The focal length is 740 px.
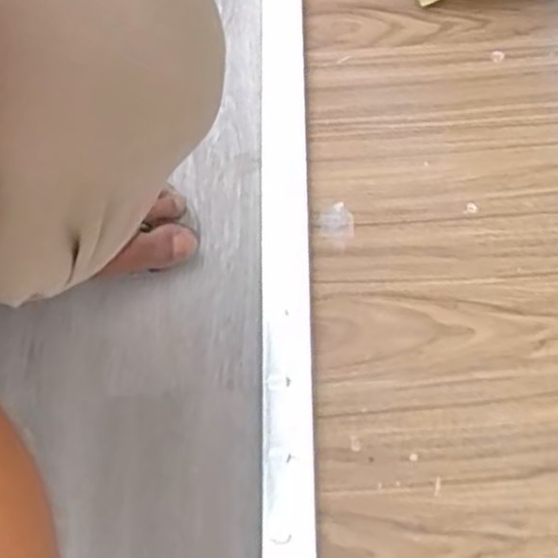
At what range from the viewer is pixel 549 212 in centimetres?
61.1

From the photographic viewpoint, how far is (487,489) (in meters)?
0.559

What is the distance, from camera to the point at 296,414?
0.557m

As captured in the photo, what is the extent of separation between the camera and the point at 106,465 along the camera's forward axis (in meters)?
0.573

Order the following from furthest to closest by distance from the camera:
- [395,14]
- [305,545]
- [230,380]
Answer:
[395,14] > [230,380] > [305,545]

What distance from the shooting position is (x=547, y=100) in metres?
0.640

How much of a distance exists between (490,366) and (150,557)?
283 mm

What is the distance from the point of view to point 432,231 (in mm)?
613

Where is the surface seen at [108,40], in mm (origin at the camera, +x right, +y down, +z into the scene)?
(-53, -75, 223)

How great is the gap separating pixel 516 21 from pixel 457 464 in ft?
1.296

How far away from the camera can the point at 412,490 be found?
22.14 inches

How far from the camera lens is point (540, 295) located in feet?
1.949

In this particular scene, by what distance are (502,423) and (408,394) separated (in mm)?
72

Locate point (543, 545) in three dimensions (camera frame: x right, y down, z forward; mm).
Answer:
(185, 182, 547)

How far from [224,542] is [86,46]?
1.392ft

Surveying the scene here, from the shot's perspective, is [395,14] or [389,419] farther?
[395,14]

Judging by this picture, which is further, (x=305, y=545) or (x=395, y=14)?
(x=395, y=14)

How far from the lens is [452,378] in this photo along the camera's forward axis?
58.0cm

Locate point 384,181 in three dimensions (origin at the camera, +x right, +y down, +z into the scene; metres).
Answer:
(0.091, -0.085, 0.628)

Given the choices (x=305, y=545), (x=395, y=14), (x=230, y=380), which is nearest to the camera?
(x=305, y=545)

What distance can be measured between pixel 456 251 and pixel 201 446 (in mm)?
253

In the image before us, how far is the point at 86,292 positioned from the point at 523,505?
1.192 feet

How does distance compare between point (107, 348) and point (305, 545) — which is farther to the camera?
point (107, 348)
